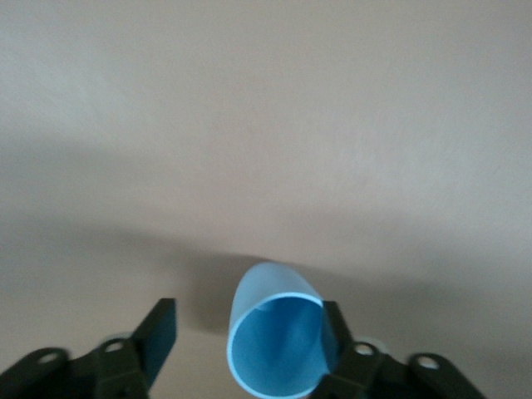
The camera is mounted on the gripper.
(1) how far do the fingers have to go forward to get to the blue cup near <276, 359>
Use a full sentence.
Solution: Projected onto the approach axis, the distance from the fingertips to the blue cup near <276, 359> comes to 0.085 m.
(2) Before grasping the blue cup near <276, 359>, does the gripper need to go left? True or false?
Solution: false
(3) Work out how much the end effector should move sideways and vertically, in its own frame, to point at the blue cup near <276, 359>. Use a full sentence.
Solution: The alignment correction needed for the blue cup near <276, 359> in gripper coordinates is 0.016 m right and 0.070 m down.
